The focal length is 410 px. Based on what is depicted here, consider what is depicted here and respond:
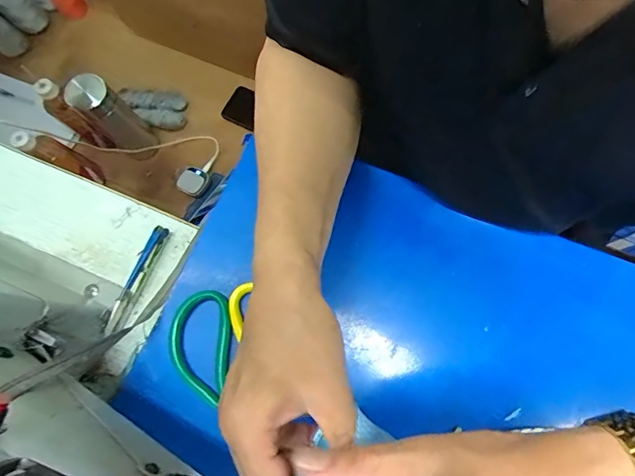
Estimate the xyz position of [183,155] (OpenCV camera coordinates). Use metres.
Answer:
(-0.289, -0.180, 0.926)

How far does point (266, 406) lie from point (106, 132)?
0.83 meters

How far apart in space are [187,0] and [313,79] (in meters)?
0.50

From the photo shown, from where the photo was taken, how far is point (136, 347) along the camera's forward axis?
16.01 inches

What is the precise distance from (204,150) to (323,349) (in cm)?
81.2

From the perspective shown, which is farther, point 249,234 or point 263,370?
point 249,234

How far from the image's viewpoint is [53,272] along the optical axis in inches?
16.26

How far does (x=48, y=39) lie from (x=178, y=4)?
1.518ft

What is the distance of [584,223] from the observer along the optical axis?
14.18 inches

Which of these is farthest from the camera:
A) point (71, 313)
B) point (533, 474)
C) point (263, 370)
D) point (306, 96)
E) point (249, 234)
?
point (249, 234)

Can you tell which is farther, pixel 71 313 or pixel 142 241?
pixel 142 241

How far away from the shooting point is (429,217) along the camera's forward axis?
421mm

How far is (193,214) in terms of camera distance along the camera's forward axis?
2.855 ft

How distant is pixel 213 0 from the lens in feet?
2.32

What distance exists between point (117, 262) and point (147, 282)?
1.71 inches

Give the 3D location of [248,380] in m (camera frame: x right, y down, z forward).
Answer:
(-0.037, 0.077, 0.225)

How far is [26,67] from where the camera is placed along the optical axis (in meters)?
0.99

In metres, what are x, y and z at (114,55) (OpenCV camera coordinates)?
(-0.532, -0.484, 1.138)

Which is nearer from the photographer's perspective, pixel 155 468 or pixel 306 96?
pixel 155 468

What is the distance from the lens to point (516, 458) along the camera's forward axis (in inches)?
6.88

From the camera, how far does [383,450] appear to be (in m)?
0.19

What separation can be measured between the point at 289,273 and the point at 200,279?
0.17m

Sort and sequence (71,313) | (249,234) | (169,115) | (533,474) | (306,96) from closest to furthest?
(533,474) < (306,96) < (71,313) < (249,234) < (169,115)
